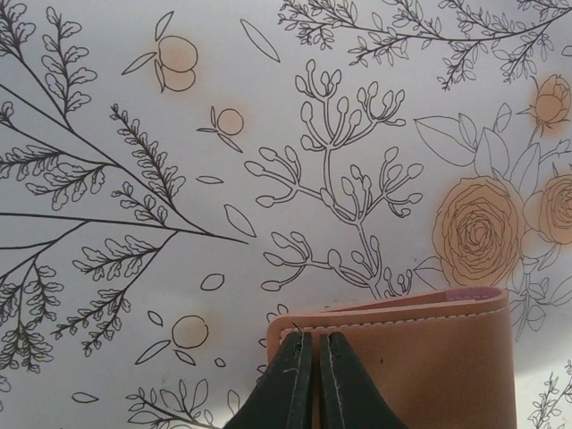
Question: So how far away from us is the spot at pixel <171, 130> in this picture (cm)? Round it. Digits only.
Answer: 10

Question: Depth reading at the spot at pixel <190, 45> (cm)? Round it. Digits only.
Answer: 10

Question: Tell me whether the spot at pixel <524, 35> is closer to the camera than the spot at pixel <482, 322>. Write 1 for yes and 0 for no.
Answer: 0

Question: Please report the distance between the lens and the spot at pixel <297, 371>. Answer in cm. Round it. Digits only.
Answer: 7

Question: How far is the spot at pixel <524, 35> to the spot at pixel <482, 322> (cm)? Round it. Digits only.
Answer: 10

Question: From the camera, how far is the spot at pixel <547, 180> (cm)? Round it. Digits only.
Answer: 13

